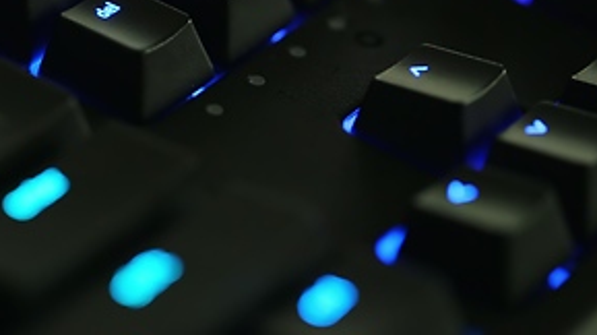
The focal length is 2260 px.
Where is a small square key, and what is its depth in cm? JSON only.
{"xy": [127, 52], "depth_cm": 25.1}
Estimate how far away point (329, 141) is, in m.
0.254
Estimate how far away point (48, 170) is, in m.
0.231
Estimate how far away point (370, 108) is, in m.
0.253
